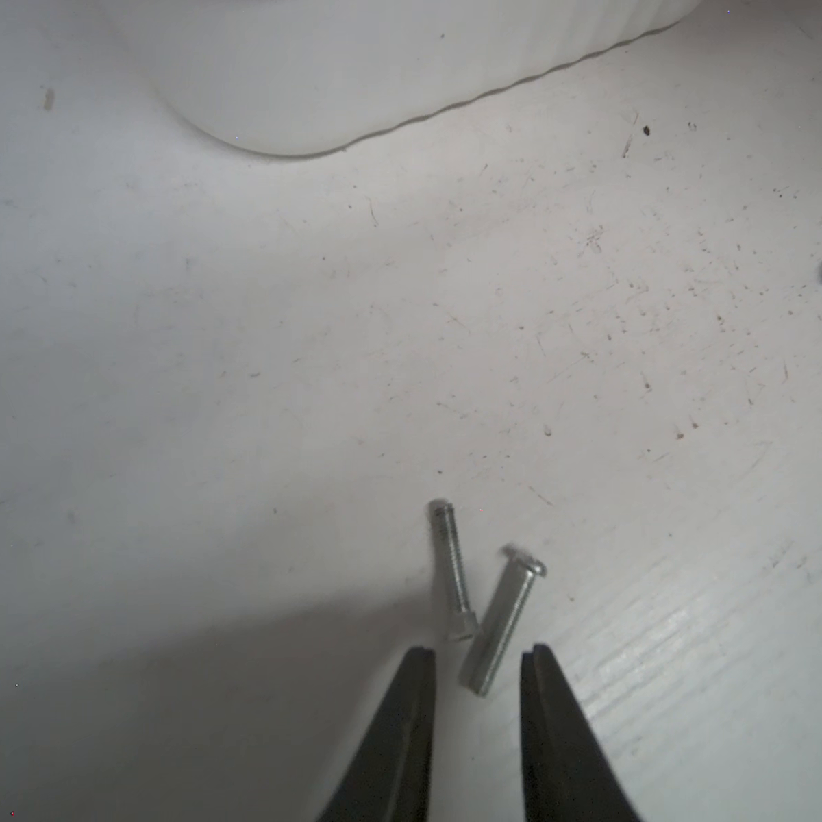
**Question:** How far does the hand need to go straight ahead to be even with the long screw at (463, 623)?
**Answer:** 0.019 m

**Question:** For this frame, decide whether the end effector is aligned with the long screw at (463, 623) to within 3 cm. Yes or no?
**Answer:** Yes

